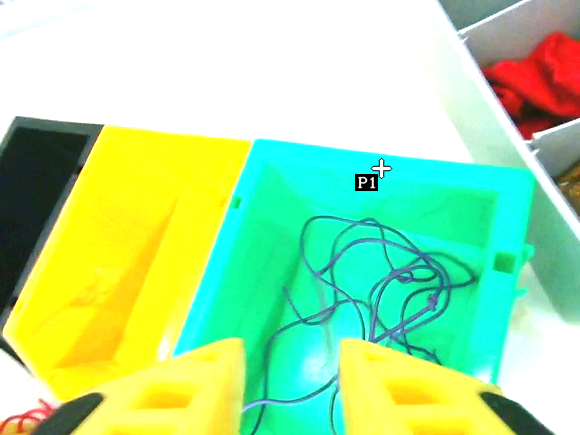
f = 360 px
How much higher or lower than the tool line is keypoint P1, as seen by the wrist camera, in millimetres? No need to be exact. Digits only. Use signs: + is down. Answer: -29
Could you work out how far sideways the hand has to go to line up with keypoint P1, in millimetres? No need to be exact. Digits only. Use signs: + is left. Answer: -37
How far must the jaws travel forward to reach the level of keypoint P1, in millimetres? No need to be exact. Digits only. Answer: 72
